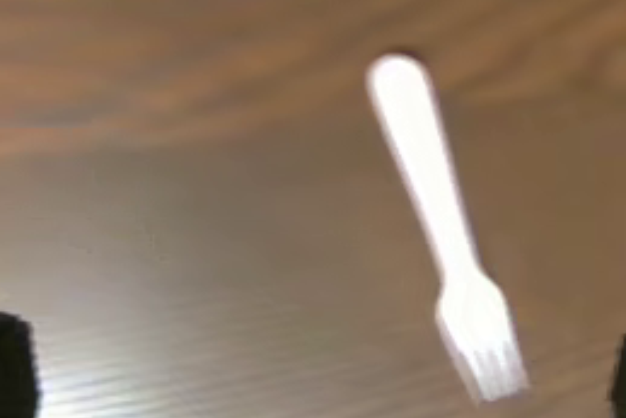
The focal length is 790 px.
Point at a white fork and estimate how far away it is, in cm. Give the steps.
Pixel: (472, 305)
Opposite edges: (386, 55), (500, 397)
Size in pixels = sqrt((500 - 386)^2 + (397 - 55)^2) = 360 px
Real size ≈ 16.6 cm
Depth = focal length * real size / size in pixels = 790 * 16.6 / 360 = 36.4 cm
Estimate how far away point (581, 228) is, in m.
0.365
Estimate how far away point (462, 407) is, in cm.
36.0
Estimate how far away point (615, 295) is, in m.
0.366
